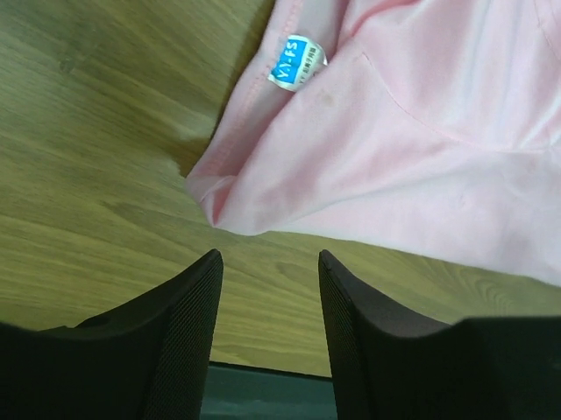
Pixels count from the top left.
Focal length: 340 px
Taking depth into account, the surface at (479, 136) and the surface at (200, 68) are 183 mm apart.
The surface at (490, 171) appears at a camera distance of 262 mm.
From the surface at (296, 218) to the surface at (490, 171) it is 168 mm.
